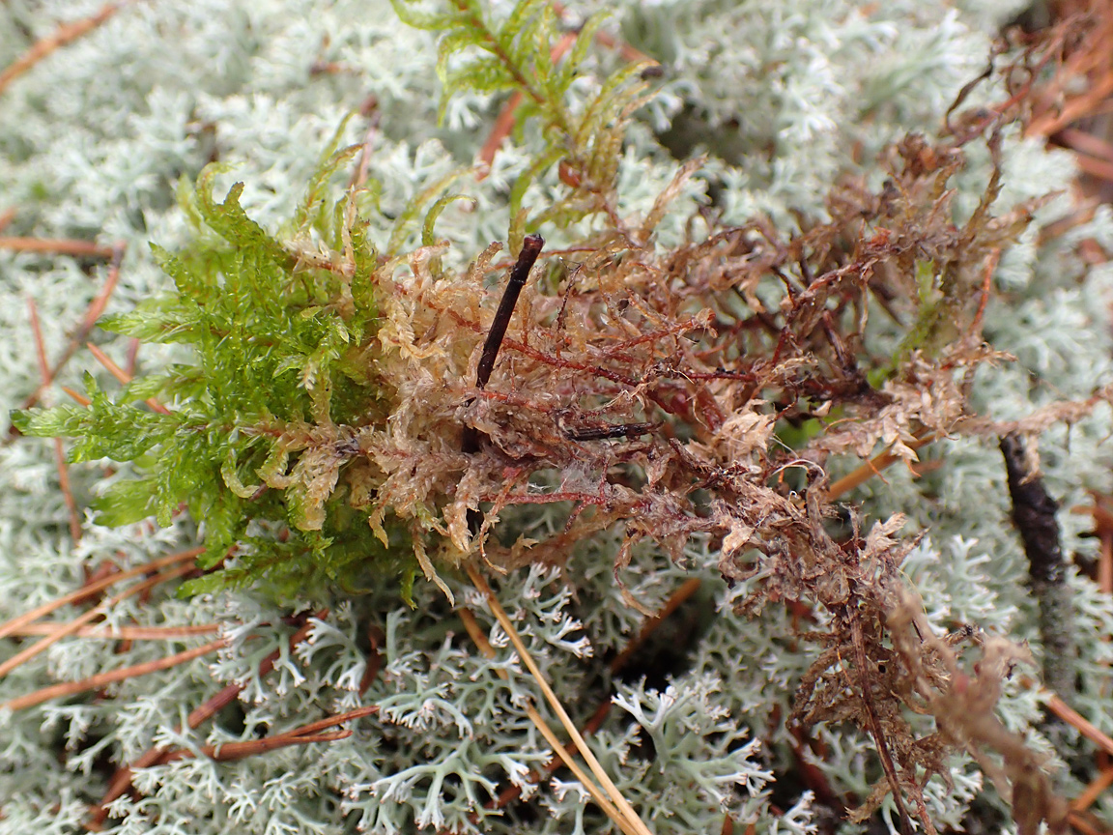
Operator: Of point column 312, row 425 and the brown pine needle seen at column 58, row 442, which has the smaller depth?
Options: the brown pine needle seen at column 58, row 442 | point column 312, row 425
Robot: point column 312, row 425
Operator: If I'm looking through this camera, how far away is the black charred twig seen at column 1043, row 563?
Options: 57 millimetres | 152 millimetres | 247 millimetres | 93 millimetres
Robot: 93 millimetres
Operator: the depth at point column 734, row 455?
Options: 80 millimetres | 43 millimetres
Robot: 80 millimetres
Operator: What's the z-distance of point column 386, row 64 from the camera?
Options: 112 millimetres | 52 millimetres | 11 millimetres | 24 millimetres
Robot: 112 millimetres
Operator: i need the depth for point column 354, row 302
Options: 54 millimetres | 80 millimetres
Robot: 80 millimetres
